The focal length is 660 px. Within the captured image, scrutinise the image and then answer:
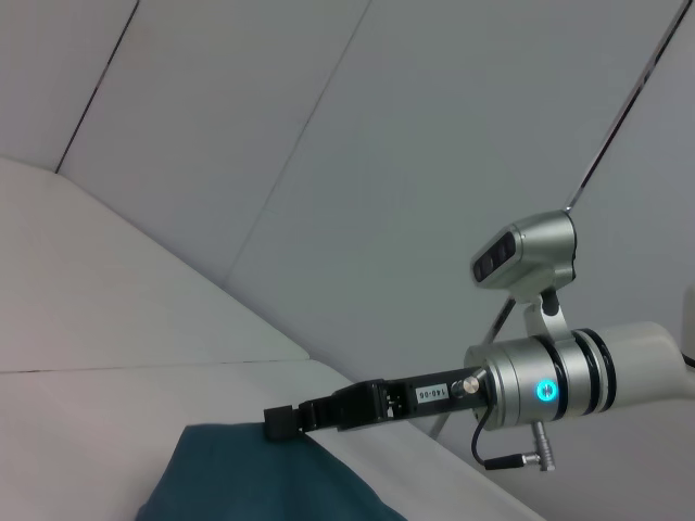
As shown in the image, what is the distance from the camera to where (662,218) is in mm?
761

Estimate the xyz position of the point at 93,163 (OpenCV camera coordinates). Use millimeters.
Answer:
(-419, -173, 1134)

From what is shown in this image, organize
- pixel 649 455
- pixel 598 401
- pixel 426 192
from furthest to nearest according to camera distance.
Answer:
1. pixel 426 192
2. pixel 649 455
3. pixel 598 401

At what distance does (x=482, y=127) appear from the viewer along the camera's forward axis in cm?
85.7

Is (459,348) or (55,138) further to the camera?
(55,138)

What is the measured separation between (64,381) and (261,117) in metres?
0.602

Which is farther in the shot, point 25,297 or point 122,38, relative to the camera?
point 122,38

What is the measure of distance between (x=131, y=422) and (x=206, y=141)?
0.638 m

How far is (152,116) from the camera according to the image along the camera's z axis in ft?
3.581

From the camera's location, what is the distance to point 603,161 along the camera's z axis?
2.600 ft

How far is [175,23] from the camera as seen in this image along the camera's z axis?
42.65 inches

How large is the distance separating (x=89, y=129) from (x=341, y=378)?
62.9 cm

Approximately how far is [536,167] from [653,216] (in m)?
0.144

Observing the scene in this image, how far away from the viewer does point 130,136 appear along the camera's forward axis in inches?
43.58

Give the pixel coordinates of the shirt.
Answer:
(261, 483)

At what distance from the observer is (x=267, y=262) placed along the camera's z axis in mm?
983

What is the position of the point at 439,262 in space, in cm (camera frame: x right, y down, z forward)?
(13.0, -0.4, 86.9)

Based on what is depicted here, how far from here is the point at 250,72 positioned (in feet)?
3.340
